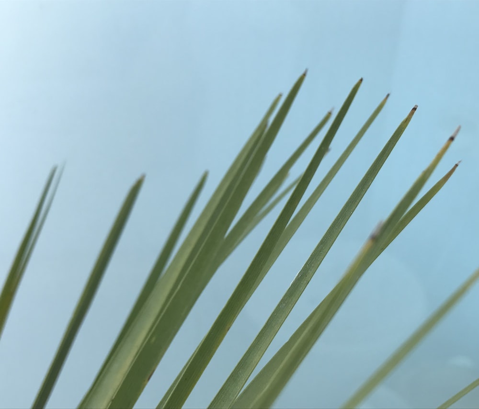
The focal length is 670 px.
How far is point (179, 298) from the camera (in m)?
0.347
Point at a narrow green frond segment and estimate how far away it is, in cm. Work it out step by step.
Pixel: (189, 242)
Endpoints: (86, 405), (280, 96)
Size in pixels = √((280 - 86)² + (405 - 96)²) = 365 px
Real size ≈ 22.0 cm
Depth = focal length · real size / size in pixels = 670 · 22.0 / 365 = 40.4 cm
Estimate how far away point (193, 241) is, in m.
0.400
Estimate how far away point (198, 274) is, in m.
0.353
